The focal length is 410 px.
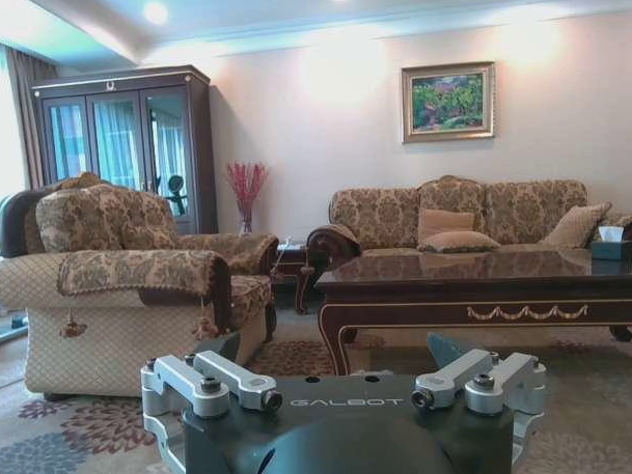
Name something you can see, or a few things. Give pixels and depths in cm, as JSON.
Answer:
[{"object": "table", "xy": [476, 274], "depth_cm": 172.4}]

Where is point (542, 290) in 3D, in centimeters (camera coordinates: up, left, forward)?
(-21.5, -89.7, 161.7)

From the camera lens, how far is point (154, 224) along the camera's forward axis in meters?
2.339

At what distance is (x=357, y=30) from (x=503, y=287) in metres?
2.990

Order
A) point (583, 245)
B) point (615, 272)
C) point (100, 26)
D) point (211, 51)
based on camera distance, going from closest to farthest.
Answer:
1. point (615, 272)
2. point (583, 245)
3. point (100, 26)
4. point (211, 51)

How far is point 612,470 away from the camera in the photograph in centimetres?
121.2

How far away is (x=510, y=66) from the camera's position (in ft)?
11.762

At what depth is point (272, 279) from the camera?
2.750m

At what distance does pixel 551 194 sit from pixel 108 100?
391.0cm

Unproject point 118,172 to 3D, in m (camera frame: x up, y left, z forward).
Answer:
(0.598, 1.835, 3.780)

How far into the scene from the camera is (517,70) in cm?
357.9

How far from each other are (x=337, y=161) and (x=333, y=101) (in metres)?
0.554

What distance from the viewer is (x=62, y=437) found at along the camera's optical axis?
1.504m

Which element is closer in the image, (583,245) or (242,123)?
(583,245)

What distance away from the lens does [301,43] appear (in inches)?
150.47

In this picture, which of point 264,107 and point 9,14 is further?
point 264,107

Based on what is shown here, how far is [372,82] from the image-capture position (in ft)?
12.326

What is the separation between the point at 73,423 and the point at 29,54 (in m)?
3.696
